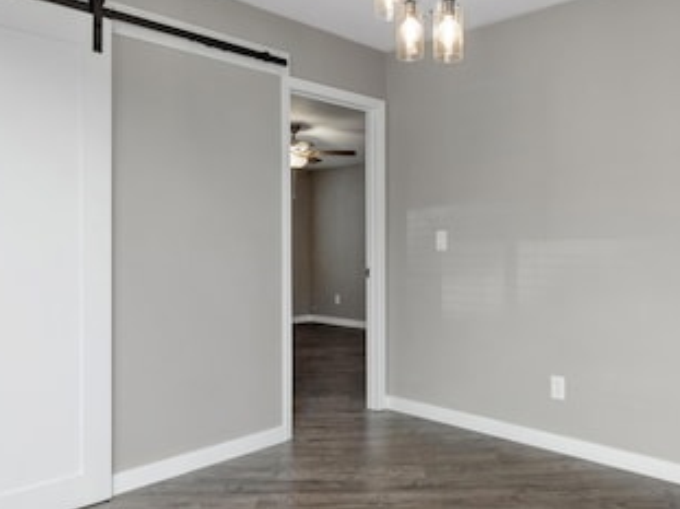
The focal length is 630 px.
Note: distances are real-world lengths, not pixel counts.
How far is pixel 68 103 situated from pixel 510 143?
2.38m

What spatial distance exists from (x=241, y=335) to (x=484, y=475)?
4.97 feet

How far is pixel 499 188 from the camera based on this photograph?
380 centimetres

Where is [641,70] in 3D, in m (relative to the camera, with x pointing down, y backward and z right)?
(-0.95, -3.13, 1.56)

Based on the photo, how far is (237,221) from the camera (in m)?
3.59

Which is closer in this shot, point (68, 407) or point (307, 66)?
point (68, 407)

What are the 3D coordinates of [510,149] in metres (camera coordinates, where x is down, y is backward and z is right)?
(-0.64, -3.74, 1.04)

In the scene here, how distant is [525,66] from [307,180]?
20.6 ft

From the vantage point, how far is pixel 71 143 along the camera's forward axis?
289 cm

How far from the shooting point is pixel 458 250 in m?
4.04

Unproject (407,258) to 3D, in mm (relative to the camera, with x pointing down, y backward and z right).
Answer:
(28, -4351, 483)

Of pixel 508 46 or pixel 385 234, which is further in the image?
pixel 385 234

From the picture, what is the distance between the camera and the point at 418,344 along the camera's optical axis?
4287mm

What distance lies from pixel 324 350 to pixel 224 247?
12.4 ft

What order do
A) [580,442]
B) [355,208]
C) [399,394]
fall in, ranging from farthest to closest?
[355,208] > [399,394] > [580,442]

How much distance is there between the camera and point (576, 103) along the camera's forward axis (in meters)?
3.42

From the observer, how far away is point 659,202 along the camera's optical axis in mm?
3082

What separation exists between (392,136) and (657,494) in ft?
8.94

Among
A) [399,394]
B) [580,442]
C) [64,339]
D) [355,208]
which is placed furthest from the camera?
[355,208]

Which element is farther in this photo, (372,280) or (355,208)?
(355,208)

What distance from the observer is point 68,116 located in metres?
2.89

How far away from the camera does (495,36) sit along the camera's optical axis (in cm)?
380

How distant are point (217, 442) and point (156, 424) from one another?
0.40 m
